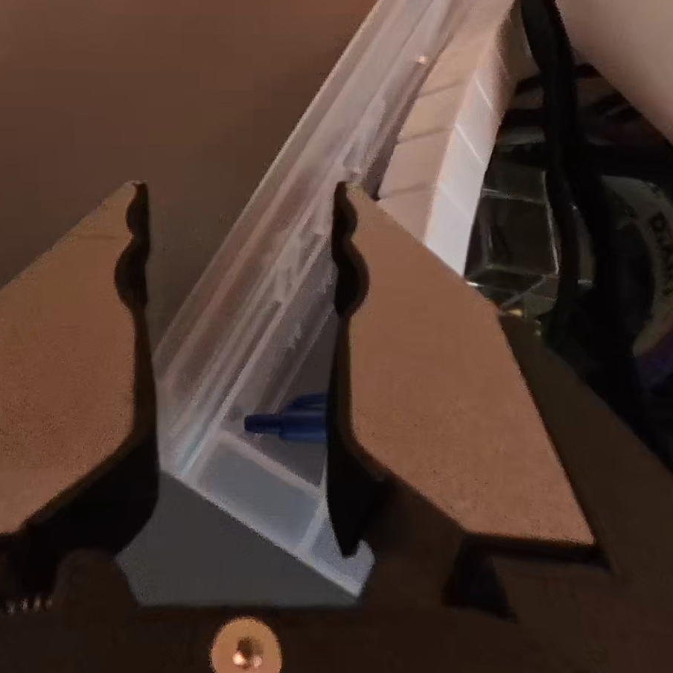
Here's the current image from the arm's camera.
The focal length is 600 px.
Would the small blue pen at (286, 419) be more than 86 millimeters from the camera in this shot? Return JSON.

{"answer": true}

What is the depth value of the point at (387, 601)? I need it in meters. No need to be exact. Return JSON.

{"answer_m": 0.06}

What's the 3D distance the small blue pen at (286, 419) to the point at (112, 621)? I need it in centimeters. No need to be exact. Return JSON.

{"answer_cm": 12}

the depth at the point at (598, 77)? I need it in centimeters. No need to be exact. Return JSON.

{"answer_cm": 19}

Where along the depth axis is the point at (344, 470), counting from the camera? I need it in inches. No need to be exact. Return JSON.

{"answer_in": 3}

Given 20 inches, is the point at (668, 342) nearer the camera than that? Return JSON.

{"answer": true}

